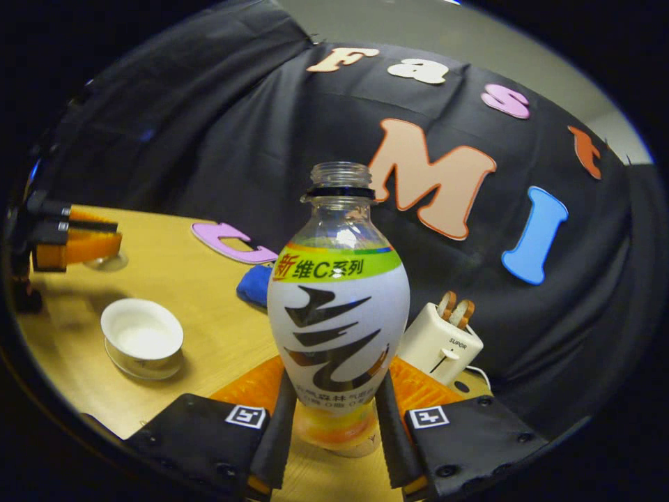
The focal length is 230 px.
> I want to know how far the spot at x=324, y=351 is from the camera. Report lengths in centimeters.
7.2 cm
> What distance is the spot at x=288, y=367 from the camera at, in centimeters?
8.6 cm
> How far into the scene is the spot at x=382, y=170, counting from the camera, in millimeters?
581 mm
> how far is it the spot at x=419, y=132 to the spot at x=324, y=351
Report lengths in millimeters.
675 mm
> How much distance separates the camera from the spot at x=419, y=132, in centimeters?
53.2 cm
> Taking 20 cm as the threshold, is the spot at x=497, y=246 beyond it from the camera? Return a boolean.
true
